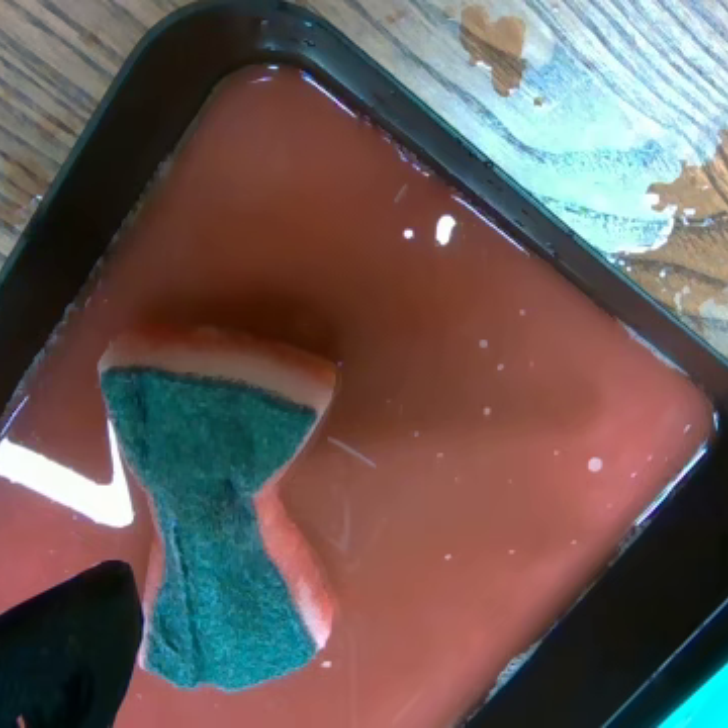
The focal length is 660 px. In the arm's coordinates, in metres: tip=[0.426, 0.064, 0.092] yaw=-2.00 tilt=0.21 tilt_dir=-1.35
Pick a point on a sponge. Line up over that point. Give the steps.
Sponge: at (217, 395)
Going straight down, the gripper lands at: (398, 377)
Error right in the picture ≈ -0.043 m
Error up in the picture ≈ 0.008 m, ignoring height (the point only appears below the landing spot because of the viewpoint)
Picture right, in the arm's axes = (cos(yaw), sin(yaw)) = (cos(-2.00), sin(-2.00)) = (-0.416, -0.909)
Picture up, in the arm's axes = (-sin(yaw), cos(yaw)) = (0.909, -0.416)
Move = error right * picture right + error up * picture up = -0.043 * (-0.416, -0.909) + 0.008 * (0.909, -0.416) = (0.025, 0.036) m
Target = tip + move = (0.426, 0.064) + (0.025, 0.036) = (0.451, 0.100) m
Length of the move = sqrt(0.025^2 + 0.036^2) = 0.044 m
Already lined up (within 0.02 m)? 0.044 >= 0.02, so no
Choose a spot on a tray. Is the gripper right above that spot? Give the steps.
Tray: at (720, 524)
Going straight down, the gripper lands at: (398, 377)
Error right in the picture ≈ 0.092 m
Error up in the picture ≈ -0.043 m
Picture right, in the arm's axes = (cos(yaw), sin(yaw)) = (cos(-2.00), sin(-2.00)) = (-0.416, -0.909)
Picture up, in the arm's axes = (-sin(yaw), cos(yaw)) = (0.909, -0.416)
Move = error right * picture right + error up * picture up = 0.092 * (-0.416, -0.909) + (-0.043) * (0.909, -0.416) = (-0.077, -0.066) m
Target = tip + move = (0.426, 0.064) + (-0.077, -0.066) = (0.349, -0.002) m
Length of the move = sqrt((-0.077)^2 + (-0.066)^2) = 0.101 m
Lined up (within 0.02 m)? 0.101 >= 0.02, so no
